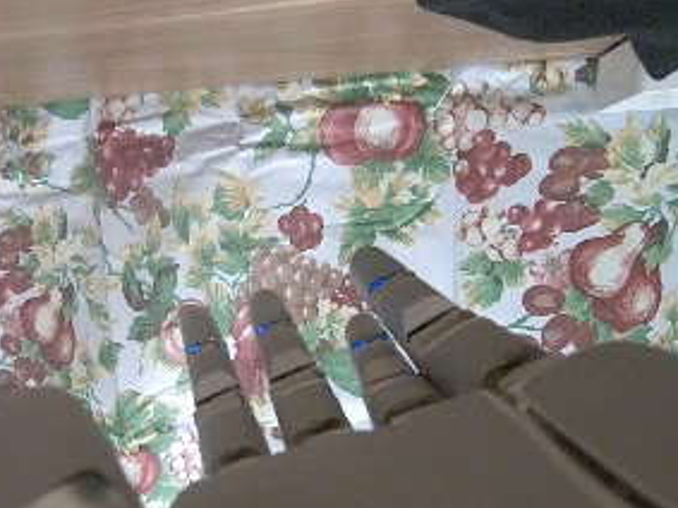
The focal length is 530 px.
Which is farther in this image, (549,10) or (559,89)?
(559,89)

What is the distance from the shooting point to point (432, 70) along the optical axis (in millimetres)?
516

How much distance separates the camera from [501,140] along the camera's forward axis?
0.514 metres

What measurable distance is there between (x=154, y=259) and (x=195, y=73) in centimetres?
16.2

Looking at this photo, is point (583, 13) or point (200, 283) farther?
point (200, 283)

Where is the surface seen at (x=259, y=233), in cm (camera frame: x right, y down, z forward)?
(-7.9, -1.7, 51.9)

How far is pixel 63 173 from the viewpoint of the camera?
20.52 inches

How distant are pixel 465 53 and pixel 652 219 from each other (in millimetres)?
194

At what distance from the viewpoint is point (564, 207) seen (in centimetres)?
51.4

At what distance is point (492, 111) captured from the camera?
0.514m

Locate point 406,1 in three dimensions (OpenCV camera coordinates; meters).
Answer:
(0.034, -0.141, 0.377)

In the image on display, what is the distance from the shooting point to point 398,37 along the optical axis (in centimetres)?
43.2

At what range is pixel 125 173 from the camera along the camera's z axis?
51.0cm

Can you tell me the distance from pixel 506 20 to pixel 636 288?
0.341 meters

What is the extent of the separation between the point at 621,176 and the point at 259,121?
0.299 m

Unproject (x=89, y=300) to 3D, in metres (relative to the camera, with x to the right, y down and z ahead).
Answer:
(-0.261, 0.042, 0.514)

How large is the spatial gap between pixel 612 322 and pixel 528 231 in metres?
0.099

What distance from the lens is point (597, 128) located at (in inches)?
20.16

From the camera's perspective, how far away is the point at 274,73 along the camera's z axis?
0.488m

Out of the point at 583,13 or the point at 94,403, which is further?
the point at 94,403

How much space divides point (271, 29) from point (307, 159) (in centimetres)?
14.0
